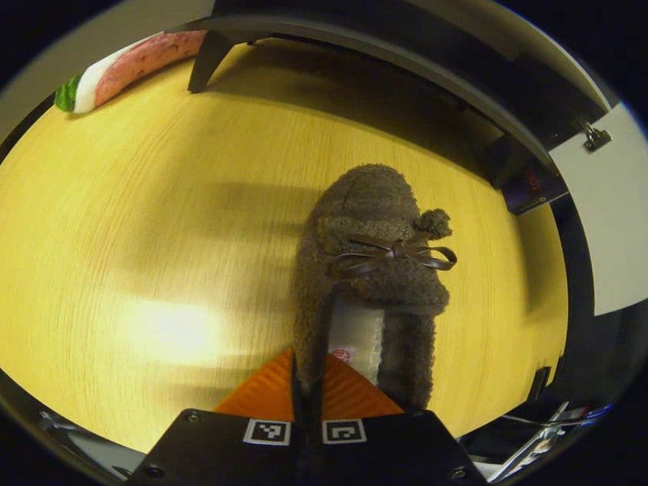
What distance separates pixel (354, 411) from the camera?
0.076 m

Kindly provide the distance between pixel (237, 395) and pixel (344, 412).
0.046 m

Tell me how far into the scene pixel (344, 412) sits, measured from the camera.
0.075 m

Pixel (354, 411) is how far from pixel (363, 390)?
0.019 m

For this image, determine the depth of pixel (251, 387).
0.091 m

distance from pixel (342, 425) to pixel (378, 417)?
0.014 m

